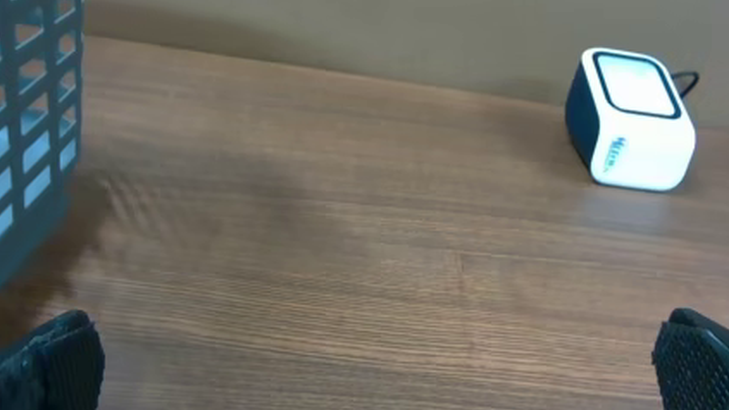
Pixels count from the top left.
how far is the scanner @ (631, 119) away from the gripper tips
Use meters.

0.443 m

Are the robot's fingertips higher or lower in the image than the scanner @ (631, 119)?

lower

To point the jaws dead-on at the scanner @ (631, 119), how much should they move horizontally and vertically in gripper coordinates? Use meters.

right by 0.214 m; down by 0.120 m

